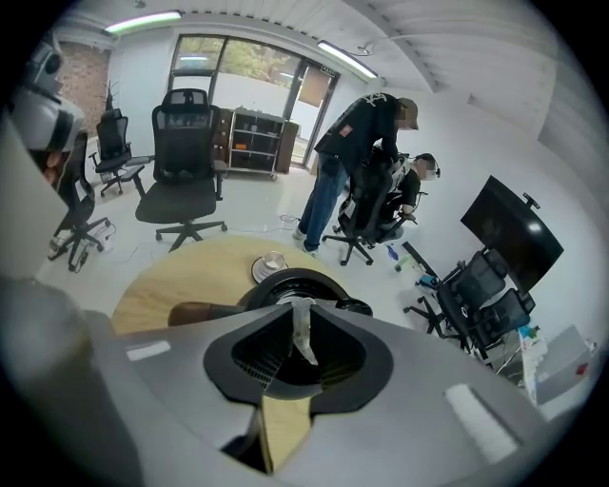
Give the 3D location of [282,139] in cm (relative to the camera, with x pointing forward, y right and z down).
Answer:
(204.8, -36.2, -163.6)

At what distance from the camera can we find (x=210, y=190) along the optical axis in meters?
0.876

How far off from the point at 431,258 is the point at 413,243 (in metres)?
0.393

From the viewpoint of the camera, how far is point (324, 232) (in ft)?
6.068

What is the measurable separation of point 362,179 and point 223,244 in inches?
43.34

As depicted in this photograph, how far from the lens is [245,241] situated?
395mm

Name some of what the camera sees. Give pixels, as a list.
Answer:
- round black teapot (278, 282)
- pale paper tea bag (303, 336)

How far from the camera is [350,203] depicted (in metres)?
1.257

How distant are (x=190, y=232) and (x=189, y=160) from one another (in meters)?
0.580

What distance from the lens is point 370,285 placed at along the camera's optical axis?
1415mm

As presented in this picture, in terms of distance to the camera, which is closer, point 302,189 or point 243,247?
point 243,247

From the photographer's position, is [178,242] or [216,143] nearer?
[178,242]

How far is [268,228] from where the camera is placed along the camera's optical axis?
1.584m

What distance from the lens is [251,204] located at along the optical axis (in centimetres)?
181.3

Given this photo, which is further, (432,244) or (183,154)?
(432,244)

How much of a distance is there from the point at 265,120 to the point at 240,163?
859 mm

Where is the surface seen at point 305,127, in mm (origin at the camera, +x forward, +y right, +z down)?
(3052, 38, -2789)

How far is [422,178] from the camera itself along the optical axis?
1.024 m
